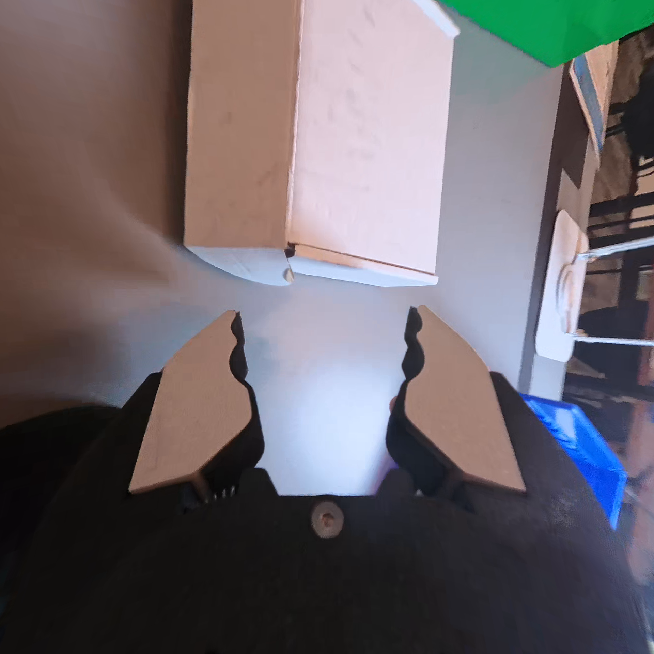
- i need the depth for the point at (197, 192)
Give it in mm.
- It's about 132 millimeters away.
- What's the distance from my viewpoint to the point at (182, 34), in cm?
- Roughly 13.6 centimeters from the viewpoint.
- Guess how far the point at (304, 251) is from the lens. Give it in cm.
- Maybe 12.0 centimeters.
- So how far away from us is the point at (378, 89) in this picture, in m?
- Somewhere near 0.138 meters.
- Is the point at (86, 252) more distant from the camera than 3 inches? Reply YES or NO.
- YES
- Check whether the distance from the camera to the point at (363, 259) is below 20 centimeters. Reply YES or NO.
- YES
